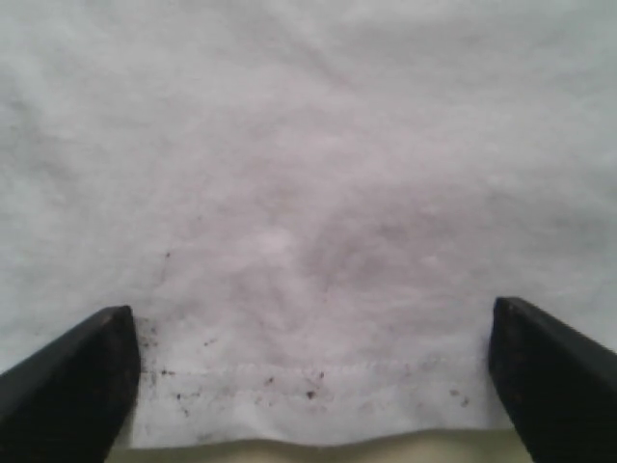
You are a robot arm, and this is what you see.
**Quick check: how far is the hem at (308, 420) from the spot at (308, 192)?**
57mm

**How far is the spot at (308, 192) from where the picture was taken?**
122mm

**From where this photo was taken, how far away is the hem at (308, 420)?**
120mm

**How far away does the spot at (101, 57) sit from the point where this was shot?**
118mm

